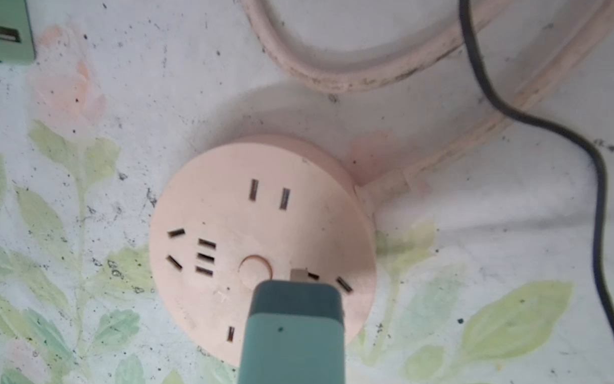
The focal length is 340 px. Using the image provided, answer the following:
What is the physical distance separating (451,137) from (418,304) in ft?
0.237

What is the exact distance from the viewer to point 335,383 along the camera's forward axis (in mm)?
73

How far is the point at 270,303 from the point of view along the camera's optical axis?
0.088 metres

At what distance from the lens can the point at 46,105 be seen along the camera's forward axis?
172 millimetres

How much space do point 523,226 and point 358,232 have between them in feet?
0.240

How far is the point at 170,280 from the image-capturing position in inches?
5.79

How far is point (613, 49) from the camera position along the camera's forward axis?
0.131m

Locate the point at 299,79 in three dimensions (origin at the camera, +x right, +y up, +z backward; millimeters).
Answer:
(-4, 39, -141)

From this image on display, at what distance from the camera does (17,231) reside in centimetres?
19.3

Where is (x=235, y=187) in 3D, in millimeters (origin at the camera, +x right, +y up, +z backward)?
(-28, 1, -132)

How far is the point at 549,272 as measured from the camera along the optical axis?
0.148 metres

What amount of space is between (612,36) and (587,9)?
0.012 metres

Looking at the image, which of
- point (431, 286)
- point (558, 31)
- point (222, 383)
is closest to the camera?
point (558, 31)

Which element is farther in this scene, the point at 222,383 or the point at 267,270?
the point at 222,383

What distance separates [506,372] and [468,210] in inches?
3.19

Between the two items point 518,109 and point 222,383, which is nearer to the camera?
point 518,109

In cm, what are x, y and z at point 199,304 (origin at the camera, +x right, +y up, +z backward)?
(-5.0, -4.9, -14.7)

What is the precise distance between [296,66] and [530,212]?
11.0cm

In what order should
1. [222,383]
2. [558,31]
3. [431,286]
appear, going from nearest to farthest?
1. [558,31]
2. [431,286]
3. [222,383]

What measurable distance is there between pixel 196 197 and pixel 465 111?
110mm

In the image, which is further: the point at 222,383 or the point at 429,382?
the point at 222,383

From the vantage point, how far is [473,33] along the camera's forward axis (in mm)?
135

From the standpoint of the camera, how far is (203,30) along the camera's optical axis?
0.498 ft
